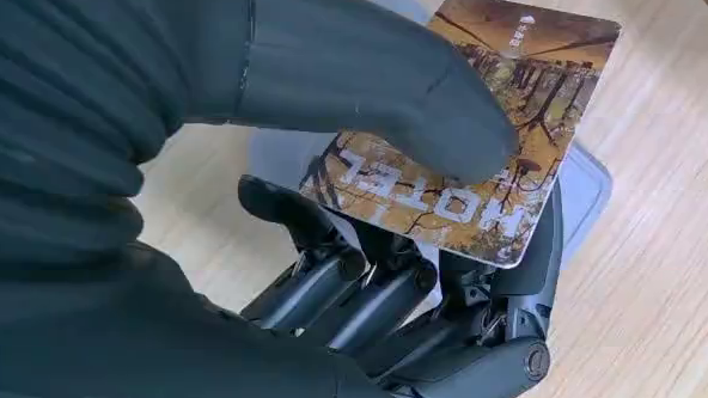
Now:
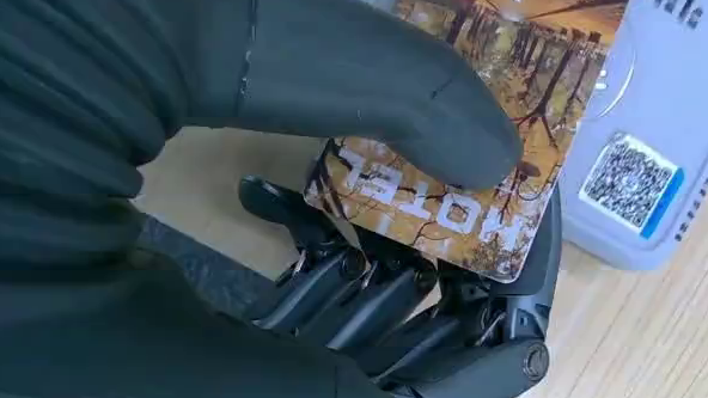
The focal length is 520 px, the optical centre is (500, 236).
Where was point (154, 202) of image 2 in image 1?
hidden
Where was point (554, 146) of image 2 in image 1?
moved
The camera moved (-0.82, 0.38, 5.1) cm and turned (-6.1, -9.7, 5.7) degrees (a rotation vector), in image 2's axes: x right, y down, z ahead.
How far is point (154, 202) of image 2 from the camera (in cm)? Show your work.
Same point in image 1: hidden, so can't triangulate
Estimated depth ≈ 15.8 cm
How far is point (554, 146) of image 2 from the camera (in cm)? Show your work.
Same point in image 1: it moved, so can't triangulate
Estimated depth ≈ 11.8 cm
